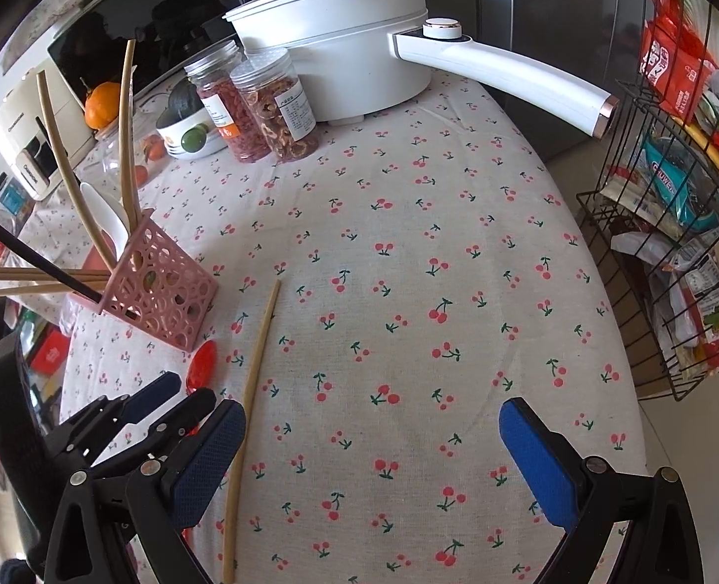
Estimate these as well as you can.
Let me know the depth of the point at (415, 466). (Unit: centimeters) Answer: approximately 15.3 centimeters
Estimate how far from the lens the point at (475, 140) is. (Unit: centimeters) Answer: approximately 26.8 centimeters
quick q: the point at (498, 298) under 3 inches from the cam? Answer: no
